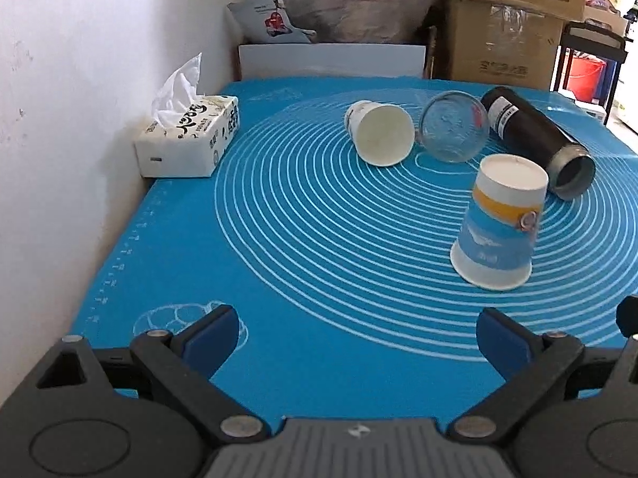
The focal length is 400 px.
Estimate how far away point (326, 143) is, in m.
0.480
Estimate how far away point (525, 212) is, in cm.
25.5
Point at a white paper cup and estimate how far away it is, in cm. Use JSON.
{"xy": [493, 247], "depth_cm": 27.2}
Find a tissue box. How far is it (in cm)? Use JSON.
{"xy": [189, 148], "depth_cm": 38.5}
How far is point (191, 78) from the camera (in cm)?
43.4
